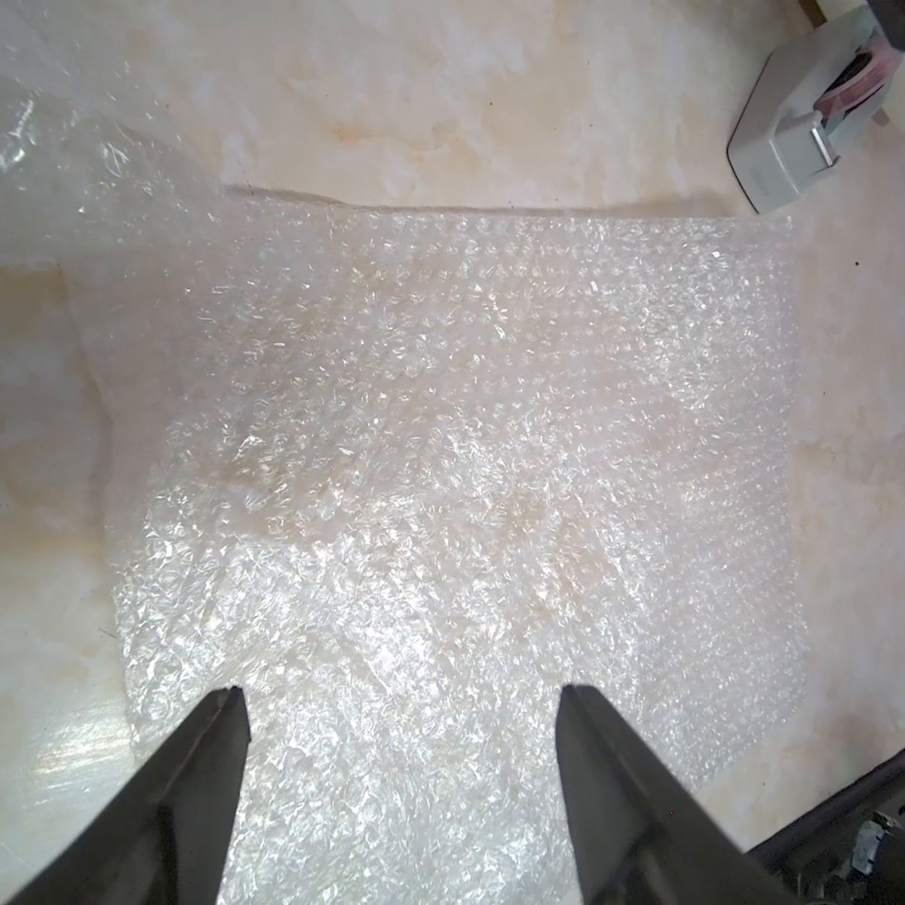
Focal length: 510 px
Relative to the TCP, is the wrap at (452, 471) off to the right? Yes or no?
Yes
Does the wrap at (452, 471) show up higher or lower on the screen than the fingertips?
Higher
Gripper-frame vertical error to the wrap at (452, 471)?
Down by 2.2 centimetres
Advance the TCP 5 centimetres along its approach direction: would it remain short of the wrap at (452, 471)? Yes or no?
Yes
